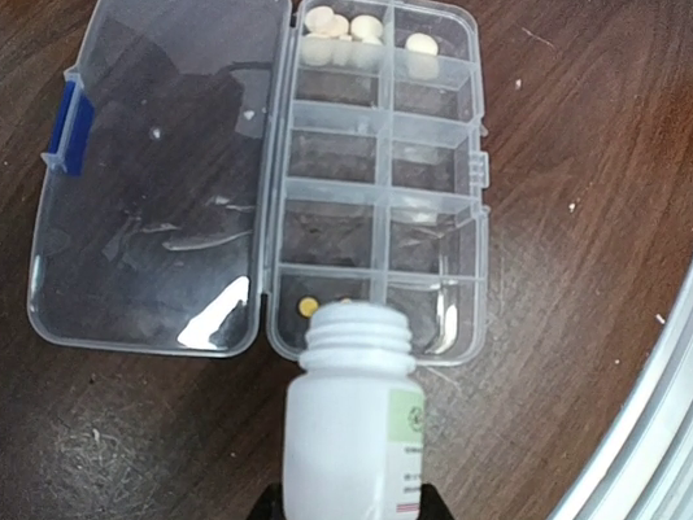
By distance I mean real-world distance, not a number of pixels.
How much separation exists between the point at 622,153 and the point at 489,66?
7.2cm

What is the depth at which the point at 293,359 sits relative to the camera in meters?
0.134

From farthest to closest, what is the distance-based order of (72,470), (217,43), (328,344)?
(217,43) → (72,470) → (328,344)

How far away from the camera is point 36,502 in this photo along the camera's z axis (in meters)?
0.114

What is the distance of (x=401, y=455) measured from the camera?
7.5 cm

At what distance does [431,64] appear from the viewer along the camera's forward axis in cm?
15.0

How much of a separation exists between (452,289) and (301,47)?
10.2cm

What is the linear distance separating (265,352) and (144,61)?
0.115 metres

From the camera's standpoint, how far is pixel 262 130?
0.144m

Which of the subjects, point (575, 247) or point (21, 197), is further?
point (575, 247)

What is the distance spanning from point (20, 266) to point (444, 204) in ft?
0.488

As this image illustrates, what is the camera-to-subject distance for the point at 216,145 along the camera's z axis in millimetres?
141

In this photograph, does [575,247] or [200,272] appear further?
[575,247]

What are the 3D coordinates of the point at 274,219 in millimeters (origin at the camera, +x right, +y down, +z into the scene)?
(-23, -13, 140)

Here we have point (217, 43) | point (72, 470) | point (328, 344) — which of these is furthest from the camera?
point (217, 43)

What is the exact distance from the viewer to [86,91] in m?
0.136

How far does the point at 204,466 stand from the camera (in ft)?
0.415

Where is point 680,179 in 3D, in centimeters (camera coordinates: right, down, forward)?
(16.5, -4.2, 17.2)

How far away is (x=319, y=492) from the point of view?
7.1 cm

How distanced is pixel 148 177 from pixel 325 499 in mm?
116

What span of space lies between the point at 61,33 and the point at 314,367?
16.9 centimetres

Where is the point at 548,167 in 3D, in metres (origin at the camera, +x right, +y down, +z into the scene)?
(0.080, -0.037, 0.159)
